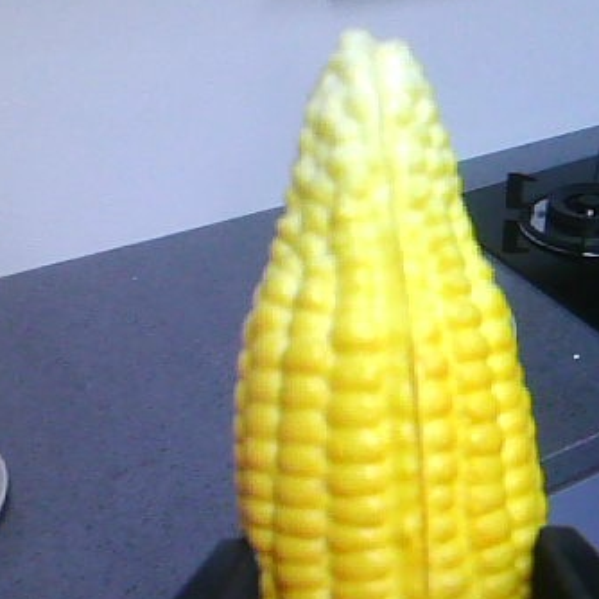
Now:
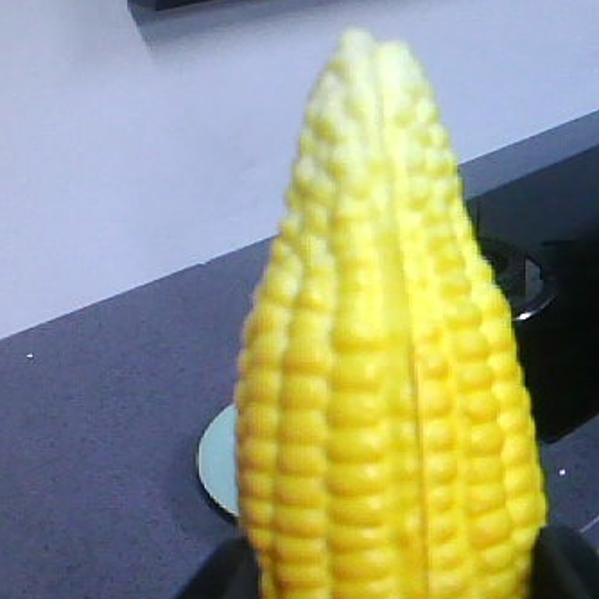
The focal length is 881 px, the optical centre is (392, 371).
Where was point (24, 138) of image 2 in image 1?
[223, 65]
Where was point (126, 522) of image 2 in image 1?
hidden
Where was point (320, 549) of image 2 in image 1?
moved
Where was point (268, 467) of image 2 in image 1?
moved
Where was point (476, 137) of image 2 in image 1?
out of view
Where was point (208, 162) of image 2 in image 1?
hidden
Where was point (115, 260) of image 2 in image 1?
[282, 177]
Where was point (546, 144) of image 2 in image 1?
out of view
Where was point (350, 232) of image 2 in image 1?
moved
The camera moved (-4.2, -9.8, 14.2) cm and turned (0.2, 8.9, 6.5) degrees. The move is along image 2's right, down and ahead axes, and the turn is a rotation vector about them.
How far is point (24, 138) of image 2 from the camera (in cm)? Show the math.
In image 1: (223, 65)
Lens distortion: small
Without the rotation = (223, 65) rotated by (-0.2, -8.9, -6.5) degrees = (40, 84)
Disparity in y = 84 − 138 = -54 px
Pixels from centre = 84 − 371 = -287 px
Depth = (focal length × move down − pixels from centre × move ahead) ÷ disparity = (881 × (-9.8) − (-287) × 14.2) ÷ (-54) = (-8633.8 − (-4075.4)) ÷ (-54) = -4558.4 ÷ (-54) = 84.4 cm
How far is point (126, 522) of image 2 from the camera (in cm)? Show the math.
In image 1: hidden, so can't triangulate
Estimated depth ≈ 69.1 cm
